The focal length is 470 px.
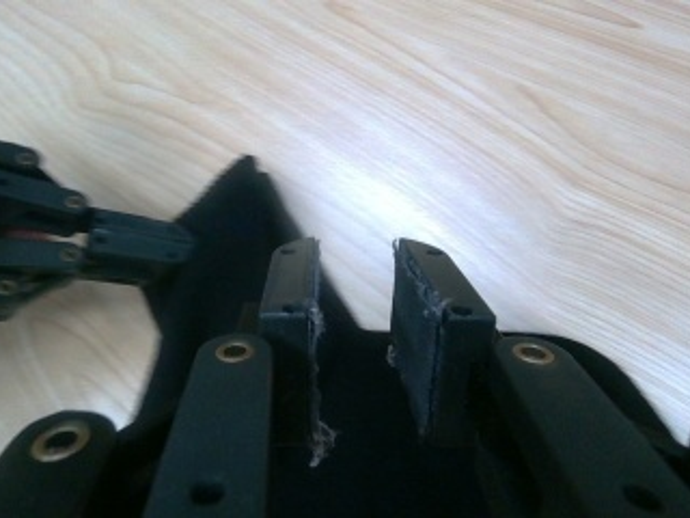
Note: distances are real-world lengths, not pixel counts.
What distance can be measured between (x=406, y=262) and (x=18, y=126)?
0.863ft

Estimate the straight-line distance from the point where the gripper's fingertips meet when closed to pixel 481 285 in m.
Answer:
0.091

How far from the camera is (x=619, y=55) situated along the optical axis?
22.1 cm

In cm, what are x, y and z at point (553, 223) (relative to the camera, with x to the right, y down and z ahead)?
(8.2, -1.4, 19.3)

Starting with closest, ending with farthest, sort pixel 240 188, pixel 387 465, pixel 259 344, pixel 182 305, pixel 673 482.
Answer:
pixel 673 482 < pixel 259 344 < pixel 387 465 < pixel 182 305 < pixel 240 188

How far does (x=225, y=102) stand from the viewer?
0.784ft

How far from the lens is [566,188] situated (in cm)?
19.8

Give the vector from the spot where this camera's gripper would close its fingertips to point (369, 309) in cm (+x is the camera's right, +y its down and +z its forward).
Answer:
(0.9, 1.2, 7.5)

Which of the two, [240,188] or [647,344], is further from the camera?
[240,188]

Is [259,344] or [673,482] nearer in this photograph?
[673,482]

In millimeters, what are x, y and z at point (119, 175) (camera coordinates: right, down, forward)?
(-115, -42, 230)

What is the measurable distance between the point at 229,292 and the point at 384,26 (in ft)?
0.529

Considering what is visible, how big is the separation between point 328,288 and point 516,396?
13.0cm

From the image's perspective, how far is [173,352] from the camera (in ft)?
0.592

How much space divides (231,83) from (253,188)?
7.5cm

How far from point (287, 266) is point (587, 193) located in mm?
153

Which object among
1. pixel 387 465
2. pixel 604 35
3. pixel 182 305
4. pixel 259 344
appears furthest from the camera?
pixel 604 35

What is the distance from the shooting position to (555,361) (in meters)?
0.072

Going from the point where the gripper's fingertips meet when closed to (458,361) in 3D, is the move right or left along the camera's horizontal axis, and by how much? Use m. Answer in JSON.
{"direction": "right", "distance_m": 0.018}

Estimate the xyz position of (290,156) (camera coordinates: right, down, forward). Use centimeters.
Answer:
(-2.6, -4.9, 22.1)

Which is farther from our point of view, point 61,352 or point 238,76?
point 238,76

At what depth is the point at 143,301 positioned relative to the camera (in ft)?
0.658

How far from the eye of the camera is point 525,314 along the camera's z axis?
0.592 ft

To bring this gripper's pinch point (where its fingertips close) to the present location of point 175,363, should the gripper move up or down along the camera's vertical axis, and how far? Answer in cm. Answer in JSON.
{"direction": "down", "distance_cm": 3.3}

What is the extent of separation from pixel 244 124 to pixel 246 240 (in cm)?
7.1

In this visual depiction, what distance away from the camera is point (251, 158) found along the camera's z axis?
0.216 meters

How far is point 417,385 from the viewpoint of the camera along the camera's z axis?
0.287ft
